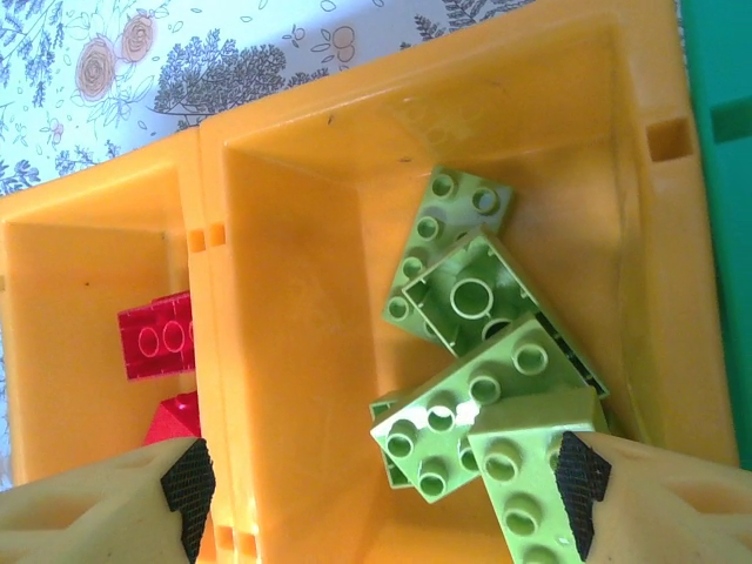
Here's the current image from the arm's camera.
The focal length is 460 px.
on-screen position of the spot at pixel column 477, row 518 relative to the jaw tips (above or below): below
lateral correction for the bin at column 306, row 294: left
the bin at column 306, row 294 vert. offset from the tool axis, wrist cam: 2mm up
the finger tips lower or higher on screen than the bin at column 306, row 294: lower
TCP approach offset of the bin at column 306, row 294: 70mm
